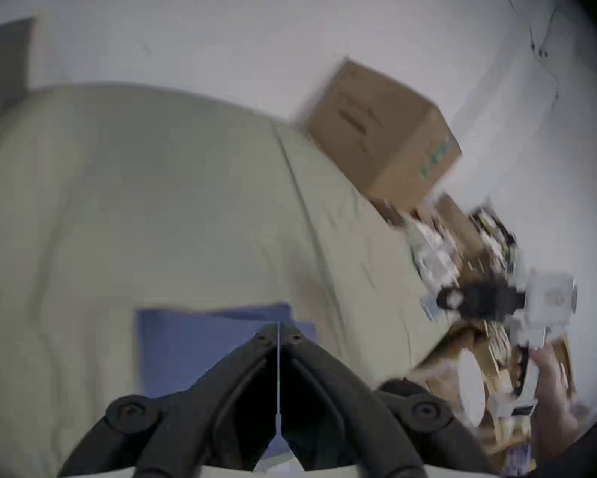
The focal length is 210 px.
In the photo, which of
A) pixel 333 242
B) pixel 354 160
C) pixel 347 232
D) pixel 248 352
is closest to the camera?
pixel 248 352

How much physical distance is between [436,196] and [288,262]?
1.798m

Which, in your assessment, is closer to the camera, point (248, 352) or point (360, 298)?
point (248, 352)

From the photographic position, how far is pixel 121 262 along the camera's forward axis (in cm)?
22.6

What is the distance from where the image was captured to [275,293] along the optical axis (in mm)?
342

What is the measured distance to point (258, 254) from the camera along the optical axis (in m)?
0.377

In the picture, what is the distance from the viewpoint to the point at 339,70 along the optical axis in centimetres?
92.8

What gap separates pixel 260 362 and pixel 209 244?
0.956ft

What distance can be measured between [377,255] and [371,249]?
0.084 feet

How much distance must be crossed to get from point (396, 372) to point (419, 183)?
919 mm

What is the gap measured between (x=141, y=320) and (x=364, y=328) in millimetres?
385

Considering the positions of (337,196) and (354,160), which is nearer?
(337,196)

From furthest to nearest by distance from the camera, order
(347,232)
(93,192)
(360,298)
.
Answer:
(347,232)
(360,298)
(93,192)

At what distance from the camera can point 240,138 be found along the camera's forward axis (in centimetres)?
66.8

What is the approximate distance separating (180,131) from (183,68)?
451 mm

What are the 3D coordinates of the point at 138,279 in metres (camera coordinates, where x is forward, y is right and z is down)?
(0.229, -0.213, 0.056)

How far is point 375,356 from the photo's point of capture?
359 millimetres

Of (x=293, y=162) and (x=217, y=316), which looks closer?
(x=217, y=316)

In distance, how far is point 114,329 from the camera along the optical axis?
17.3 centimetres

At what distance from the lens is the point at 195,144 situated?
1.654 ft

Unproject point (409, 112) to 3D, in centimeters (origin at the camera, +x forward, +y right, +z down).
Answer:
(68.6, 45.6, -49.6)

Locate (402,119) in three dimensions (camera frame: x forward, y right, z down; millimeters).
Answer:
(719, 430, -476)

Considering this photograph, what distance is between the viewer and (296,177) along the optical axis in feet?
2.178
